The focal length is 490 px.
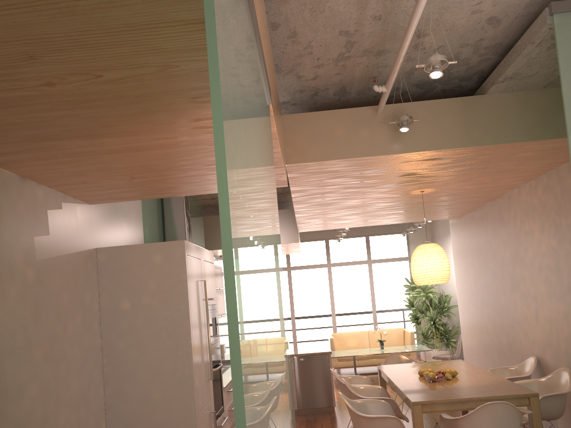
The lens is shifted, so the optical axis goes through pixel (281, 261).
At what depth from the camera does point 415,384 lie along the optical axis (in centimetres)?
476

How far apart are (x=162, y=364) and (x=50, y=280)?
3.63ft

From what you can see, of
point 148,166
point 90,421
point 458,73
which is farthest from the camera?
point 458,73

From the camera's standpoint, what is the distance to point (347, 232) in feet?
40.8

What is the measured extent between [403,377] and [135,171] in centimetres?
353

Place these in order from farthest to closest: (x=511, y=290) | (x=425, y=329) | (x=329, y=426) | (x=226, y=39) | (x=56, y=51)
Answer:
1. (x=425, y=329)
2. (x=329, y=426)
3. (x=511, y=290)
4. (x=56, y=51)
5. (x=226, y=39)

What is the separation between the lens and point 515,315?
6.03 metres

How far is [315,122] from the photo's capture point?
387 cm

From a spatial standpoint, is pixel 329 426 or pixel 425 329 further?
pixel 425 329

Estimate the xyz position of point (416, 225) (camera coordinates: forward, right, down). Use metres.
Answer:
(12.39, 3.38, -0.90)

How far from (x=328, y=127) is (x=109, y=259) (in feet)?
6.67

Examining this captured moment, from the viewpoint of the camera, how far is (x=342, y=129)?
3851 millimetres

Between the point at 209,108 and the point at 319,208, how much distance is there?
12.9 ft

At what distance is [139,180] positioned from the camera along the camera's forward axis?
10.8ft

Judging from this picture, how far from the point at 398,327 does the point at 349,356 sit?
3.52 metres

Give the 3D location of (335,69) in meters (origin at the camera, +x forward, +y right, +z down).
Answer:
(3.62, 0.40, -1.42)

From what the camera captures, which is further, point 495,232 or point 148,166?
point 495,232

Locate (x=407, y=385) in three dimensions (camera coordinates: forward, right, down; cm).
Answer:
(476, 121, 120)

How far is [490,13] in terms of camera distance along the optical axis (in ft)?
9.93

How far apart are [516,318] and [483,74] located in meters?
3.28

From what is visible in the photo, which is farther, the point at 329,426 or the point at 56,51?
the point at 329,426

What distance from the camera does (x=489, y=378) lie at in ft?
15.6

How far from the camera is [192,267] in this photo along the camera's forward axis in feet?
13.4
